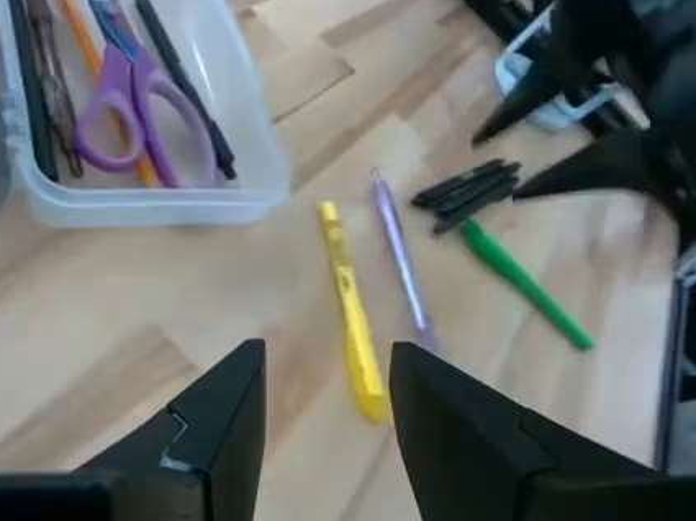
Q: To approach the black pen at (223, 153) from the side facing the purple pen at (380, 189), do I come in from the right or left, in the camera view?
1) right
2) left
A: 1
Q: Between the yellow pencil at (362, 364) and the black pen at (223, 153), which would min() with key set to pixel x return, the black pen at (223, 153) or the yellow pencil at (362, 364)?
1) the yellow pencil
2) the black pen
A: 2
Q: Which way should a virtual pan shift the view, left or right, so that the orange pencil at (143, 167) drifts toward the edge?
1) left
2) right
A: 2
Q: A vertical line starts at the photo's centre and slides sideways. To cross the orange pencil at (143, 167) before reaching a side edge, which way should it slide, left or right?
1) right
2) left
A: 2
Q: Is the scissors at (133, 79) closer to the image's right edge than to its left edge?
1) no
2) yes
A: 1
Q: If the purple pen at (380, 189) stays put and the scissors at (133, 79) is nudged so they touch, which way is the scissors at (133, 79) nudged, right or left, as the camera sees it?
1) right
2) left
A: 1
